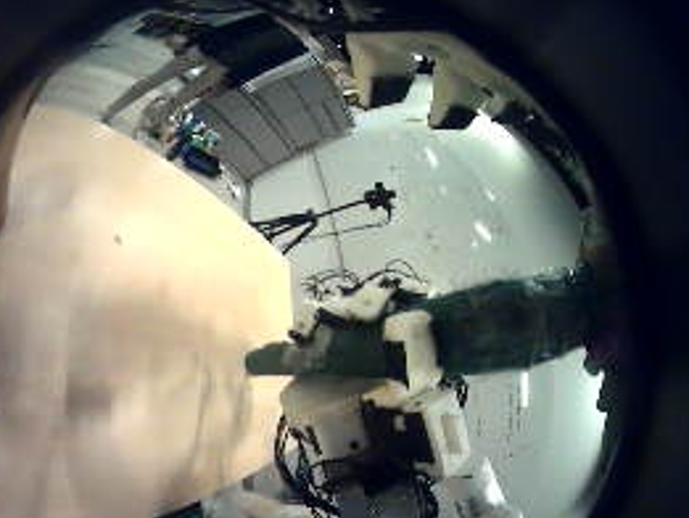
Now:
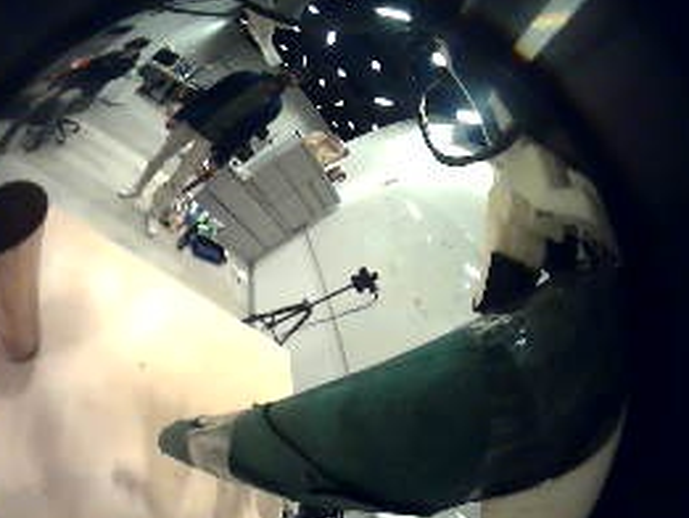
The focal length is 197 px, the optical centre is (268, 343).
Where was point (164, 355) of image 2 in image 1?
[149, 235]
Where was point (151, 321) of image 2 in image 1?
[135, 197]
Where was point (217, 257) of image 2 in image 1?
[211, 170]
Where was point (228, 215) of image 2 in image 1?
[226, 127]
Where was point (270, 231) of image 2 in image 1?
[273, 147]
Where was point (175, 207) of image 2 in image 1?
[167, 117]
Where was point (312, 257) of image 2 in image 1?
[318, 176]
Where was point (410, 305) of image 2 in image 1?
[422, 237]
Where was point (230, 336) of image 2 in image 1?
[229, 230]
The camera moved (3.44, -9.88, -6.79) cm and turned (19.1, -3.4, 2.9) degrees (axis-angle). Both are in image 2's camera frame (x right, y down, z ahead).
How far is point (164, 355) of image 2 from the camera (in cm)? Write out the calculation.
In image 1: (149, 235)
Lens distortion: too large to triangulate
Depth by eye ~ 40.5 cm
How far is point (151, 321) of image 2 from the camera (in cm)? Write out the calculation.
In image 1: (135, 197)
Lens distortion: too large to triangulate
Depth by eye ~ 40.8 cm
